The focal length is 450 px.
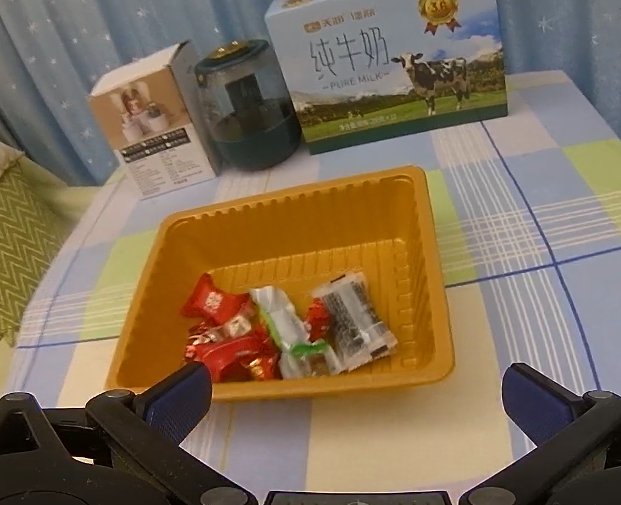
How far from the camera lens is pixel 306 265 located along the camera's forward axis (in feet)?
1.505

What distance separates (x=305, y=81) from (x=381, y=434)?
0.425 metres

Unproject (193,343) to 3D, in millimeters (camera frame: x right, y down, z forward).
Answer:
(-109, 83, 409)

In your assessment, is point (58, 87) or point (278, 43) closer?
point (278, 43)

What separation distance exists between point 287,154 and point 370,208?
0.233 m

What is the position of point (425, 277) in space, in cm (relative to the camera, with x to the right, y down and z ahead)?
(8.3, 1.8, 32.6)

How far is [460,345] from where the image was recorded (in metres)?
0.348

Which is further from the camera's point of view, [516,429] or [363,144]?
[363,144]

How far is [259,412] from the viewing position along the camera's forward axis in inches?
14.21

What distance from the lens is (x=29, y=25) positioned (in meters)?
0.987

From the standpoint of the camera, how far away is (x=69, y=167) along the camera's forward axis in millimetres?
1389

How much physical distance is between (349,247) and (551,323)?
20.8cm

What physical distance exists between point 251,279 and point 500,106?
1.274ft

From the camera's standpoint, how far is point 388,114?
1.872ft

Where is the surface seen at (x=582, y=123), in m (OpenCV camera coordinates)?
(0.348, -0.169, 0.500)

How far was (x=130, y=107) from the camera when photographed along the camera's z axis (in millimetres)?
577

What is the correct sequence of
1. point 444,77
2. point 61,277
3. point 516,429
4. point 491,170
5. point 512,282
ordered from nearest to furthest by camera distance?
point 516,429 < point 512,282 < point 491,170 < point 444,77 < point 61,277

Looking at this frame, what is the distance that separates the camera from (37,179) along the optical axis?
129.4cm

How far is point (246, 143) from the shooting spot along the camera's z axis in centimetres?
59.8

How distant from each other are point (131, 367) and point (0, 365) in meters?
1.008

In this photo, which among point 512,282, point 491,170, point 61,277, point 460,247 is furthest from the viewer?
point 61,277

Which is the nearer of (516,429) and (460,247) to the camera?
(516,429)
